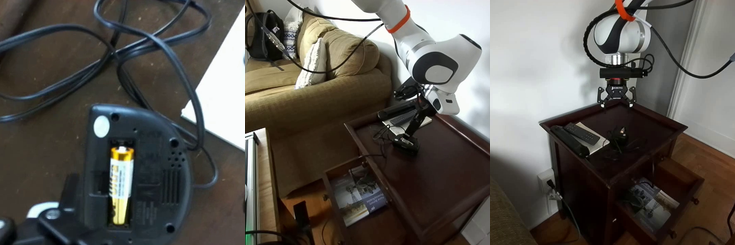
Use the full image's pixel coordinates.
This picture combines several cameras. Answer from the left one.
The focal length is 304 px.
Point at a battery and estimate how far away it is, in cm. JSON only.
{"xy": [122, 184], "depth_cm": 18.9}
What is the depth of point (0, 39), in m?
0.23
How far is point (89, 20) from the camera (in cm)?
23.2
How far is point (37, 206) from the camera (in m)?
0.23
